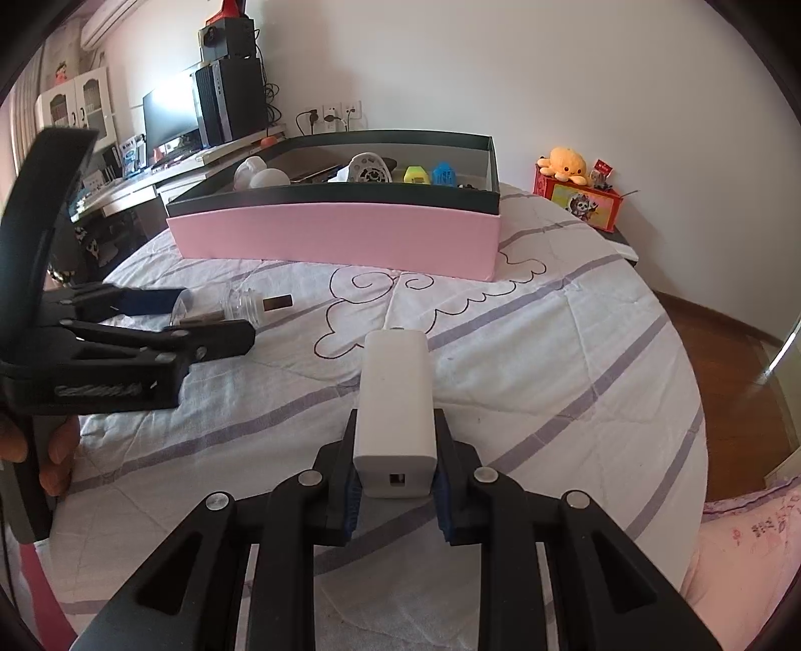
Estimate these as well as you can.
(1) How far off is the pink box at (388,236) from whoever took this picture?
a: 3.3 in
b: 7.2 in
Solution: b
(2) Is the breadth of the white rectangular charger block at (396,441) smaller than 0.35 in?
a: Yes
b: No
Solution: b
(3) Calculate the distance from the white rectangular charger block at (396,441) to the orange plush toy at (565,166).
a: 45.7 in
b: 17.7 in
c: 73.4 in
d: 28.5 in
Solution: a
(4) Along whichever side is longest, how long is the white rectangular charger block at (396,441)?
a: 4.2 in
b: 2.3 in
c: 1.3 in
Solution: b
